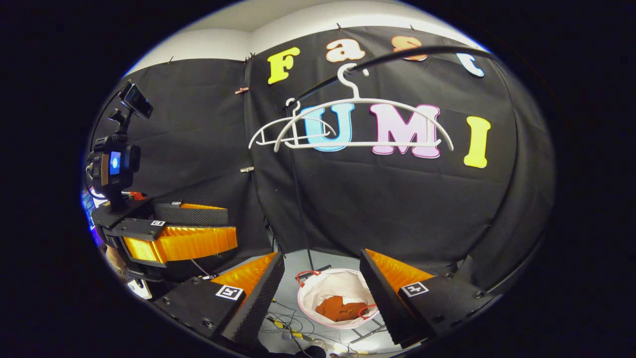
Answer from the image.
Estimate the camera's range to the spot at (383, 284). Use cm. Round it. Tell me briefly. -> The spot at (383, 284) sits 8cm from the camera.
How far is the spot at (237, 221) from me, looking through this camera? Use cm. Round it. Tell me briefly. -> From the lens, the spot at (237, 221) is about 112cm away.
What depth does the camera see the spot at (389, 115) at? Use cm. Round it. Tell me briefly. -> Looking through the camera, the spot at (389, 115) is about 66cm away.
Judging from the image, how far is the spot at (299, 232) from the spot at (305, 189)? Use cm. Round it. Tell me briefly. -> The straight-line distance between the spot at (299, 232) and the spot at (305, 189) is 53cm.
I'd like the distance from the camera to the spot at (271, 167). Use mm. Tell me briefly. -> The spot at (271, 167) lies at roughly 1117mm from the camera.
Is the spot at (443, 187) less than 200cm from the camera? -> Yes.
